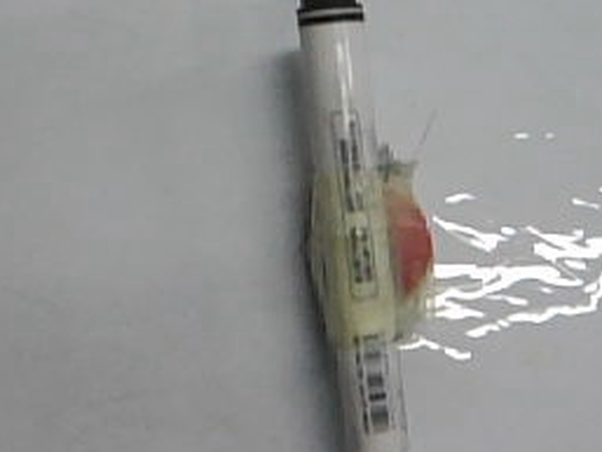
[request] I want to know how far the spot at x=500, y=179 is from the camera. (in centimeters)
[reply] 28.9cm.
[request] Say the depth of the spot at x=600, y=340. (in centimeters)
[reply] 29.1cm.
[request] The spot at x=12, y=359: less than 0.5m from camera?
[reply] Yes.
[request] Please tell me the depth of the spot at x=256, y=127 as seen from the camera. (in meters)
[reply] 0.285m.
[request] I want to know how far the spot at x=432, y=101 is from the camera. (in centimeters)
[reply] 28.7cm.
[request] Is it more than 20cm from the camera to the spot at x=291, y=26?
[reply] Yes.
